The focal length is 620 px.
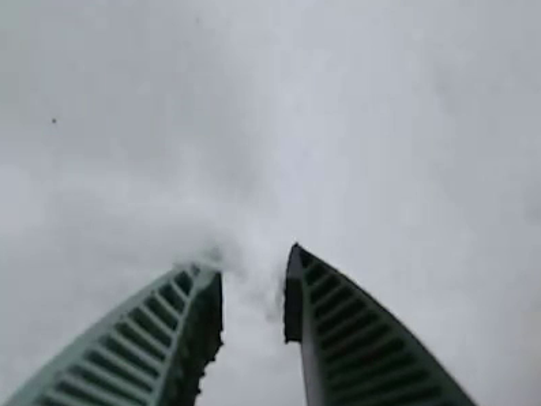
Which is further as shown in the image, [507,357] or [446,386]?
[507,357]

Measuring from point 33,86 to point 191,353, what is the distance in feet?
0.261

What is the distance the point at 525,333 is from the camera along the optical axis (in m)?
0.181

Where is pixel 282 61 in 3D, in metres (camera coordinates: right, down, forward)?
(0.003, -0.034, 0.149)

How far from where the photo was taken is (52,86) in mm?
148

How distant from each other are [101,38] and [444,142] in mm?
89

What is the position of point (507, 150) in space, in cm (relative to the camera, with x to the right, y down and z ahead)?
(6.1, -1.4, 16.1)

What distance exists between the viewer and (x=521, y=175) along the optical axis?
16.4 cm

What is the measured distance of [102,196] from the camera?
0.159m

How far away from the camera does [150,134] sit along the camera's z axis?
0.504 ft

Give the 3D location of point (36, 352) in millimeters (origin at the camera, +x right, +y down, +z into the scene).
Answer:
(-65, 41, 174)

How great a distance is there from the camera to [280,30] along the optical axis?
0.146 m

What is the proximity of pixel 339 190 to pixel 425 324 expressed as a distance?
47 millimetres

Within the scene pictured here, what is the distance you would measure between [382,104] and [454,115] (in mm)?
19

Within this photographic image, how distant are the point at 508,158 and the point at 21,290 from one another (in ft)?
0.437

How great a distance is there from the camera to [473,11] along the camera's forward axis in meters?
0.148

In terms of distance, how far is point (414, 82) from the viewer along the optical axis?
153 mm

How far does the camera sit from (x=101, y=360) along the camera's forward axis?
9.8 centimetres

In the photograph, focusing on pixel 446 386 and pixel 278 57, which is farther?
pixel 278 57

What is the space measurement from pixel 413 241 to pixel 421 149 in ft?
0.085
